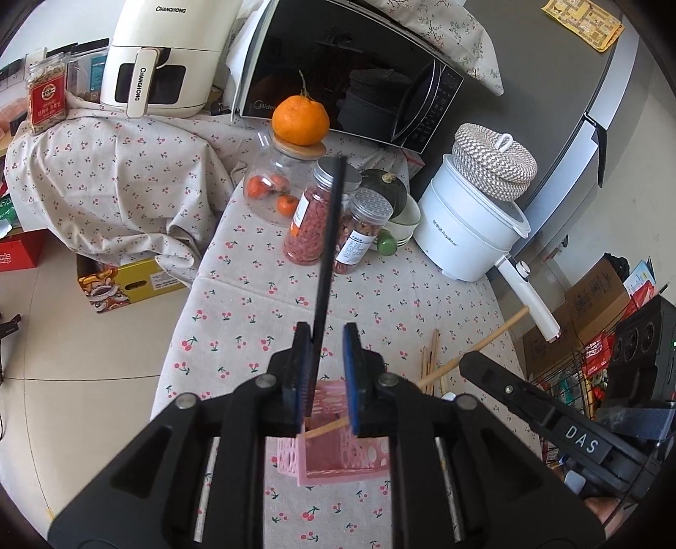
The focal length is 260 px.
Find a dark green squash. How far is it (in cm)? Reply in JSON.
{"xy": [385, 183], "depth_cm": 40.9}
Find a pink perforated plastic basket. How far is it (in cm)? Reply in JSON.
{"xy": [336, 456], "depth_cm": 20.7}
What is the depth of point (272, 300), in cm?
31.5
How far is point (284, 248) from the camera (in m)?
0.370
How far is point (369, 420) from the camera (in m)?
0.065
